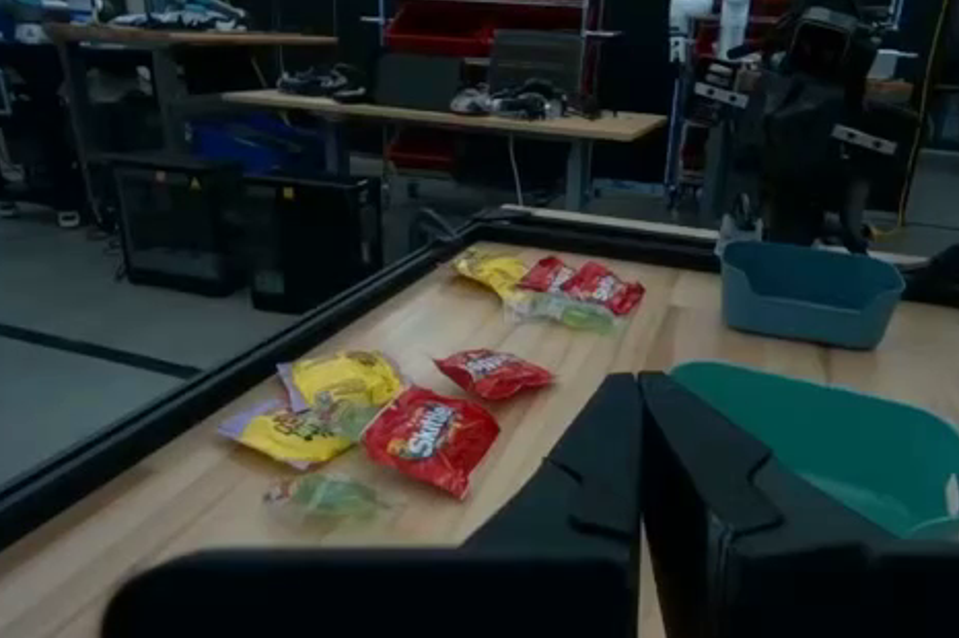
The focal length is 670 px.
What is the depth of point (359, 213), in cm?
245.9
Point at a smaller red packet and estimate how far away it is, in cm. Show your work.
Pixel: (492, 375)
Edges: (447, 375), (552, 375)
Apparent size = 552 - 447 = 105 px
Physical size ≈ 7.5 cm
Distance from the camera = focal length × physical size / apparent size = 670 × 7.5 / 105 = 47.9 cm
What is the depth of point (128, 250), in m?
2.77
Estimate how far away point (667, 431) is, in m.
0.08
